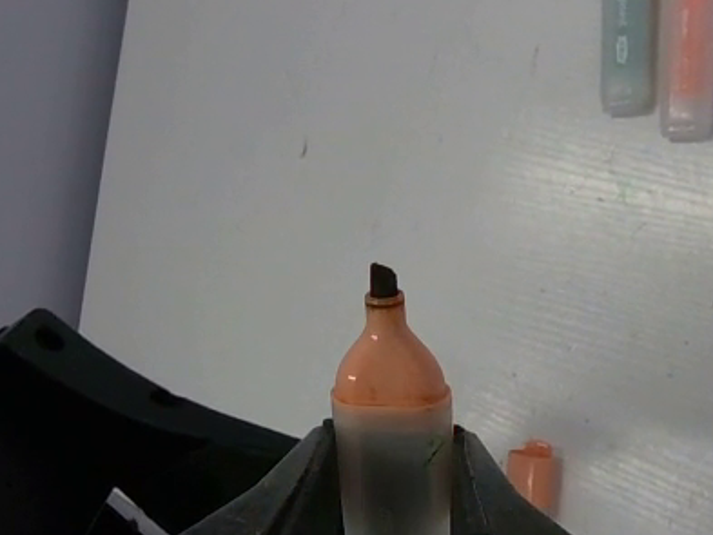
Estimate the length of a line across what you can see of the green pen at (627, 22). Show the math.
True size: about 2.3 cm
Opposite edges: (603, 22), (652, 22)
Size in the image = 652 - 603 = 49 px
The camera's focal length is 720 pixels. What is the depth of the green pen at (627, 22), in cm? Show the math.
Distance from the camera = focal length * true size / size in the image = 720 * 2.3 / 49 = 33.8 cm
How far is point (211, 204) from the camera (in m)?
0.52
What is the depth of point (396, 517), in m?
0.14
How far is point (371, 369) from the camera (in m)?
0.13
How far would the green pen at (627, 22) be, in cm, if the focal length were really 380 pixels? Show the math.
Distance from the camera = focal length * true size / size in the image = 380 * 2.3 / 49 = 17.8 cm
